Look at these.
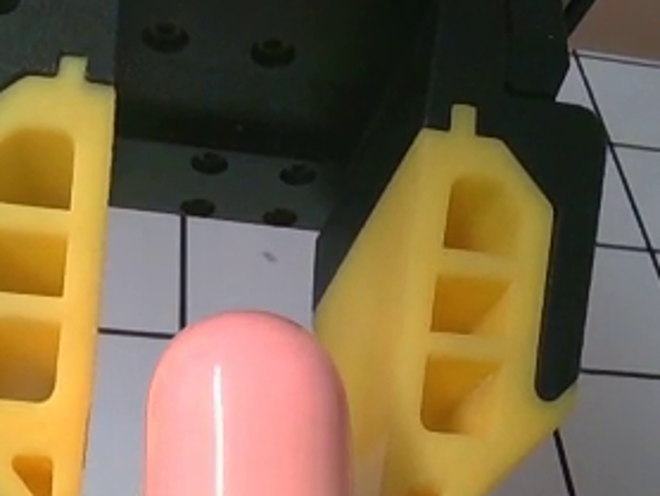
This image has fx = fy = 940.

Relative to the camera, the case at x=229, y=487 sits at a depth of 86 millimeters.
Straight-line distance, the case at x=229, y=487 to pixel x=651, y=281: 562 millimeters.
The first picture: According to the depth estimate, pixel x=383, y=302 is 132 millimeters from the camera.
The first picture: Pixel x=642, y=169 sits 683 millimeters from the camera.
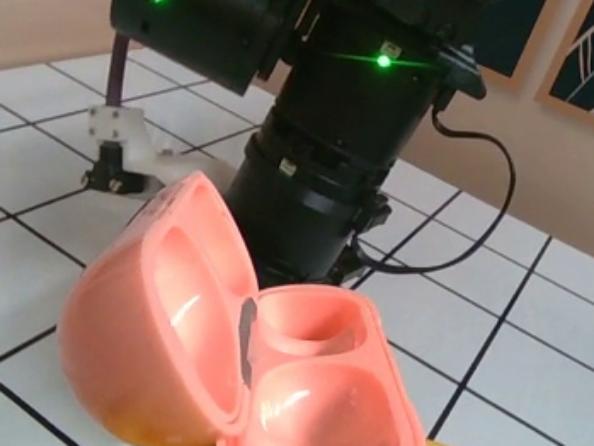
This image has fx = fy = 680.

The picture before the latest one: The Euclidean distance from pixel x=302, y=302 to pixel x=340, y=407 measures 428 millimeters.
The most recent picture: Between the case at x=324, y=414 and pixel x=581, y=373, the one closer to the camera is the case at x=324, y=414.
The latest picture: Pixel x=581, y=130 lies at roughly 687 millimeters from the camera.
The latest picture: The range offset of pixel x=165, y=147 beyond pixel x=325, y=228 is 325 millimeters.
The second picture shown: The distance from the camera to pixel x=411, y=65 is 245 millimeters.
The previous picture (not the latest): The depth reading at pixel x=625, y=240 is 628 millimeters.
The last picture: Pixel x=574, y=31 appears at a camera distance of 664 millimeters.
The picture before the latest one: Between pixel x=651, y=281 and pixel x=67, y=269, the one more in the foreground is pixel x=67, y=269.
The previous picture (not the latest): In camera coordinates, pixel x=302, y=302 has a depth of 522 millimeters.
